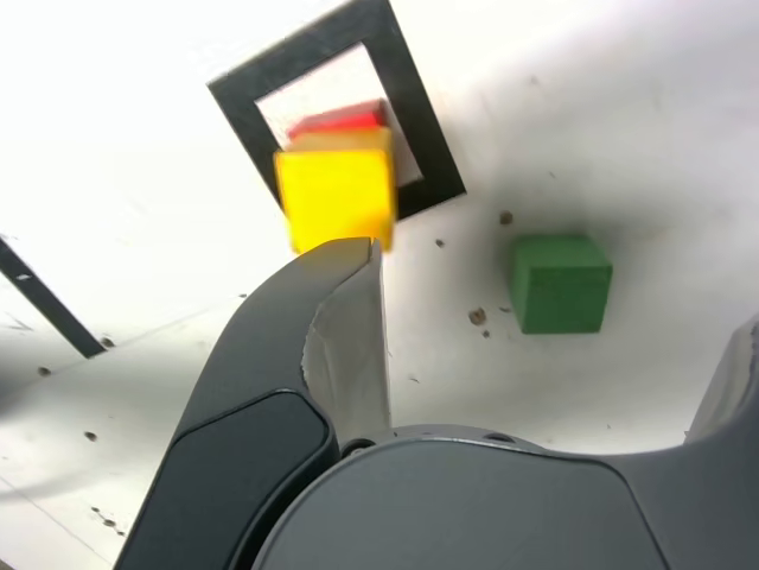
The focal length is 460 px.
Q1. Find which of the red cube at pixel column 344, row 119 and the yellow cube at pixel column 337, row 196 lies farther from the camera.
A1. The red cube

Q2. Tell me if the green cube at pixel column 560, row 282 is wider than 8.6cm. Answer yes or no.
A2. No

Q3. Where along the depth axis is the green cube at pixel column 560, row 282, counting from the camera?
A3. 22.6cm

Q4. Quick check: how far is the red cube at pixel column 344, row 119 from the green cube at pixel column 560, row 282?
A4. 12.8cm

